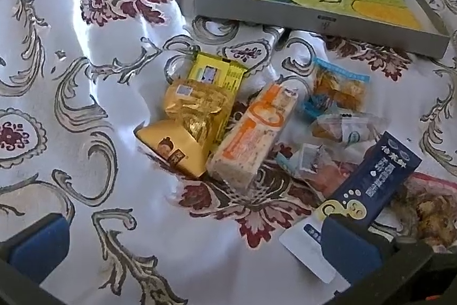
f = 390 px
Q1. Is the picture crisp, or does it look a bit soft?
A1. A bit soft

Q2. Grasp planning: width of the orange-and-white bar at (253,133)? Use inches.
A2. 1.4 inches

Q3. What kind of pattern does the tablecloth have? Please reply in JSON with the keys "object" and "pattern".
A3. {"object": "tablecloth", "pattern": "floral motifs and curling scrolls"}

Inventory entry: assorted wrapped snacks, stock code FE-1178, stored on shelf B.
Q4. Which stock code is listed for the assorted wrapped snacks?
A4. FE-1178

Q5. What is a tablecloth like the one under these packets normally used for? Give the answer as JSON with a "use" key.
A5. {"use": "covering and protecting a table"}

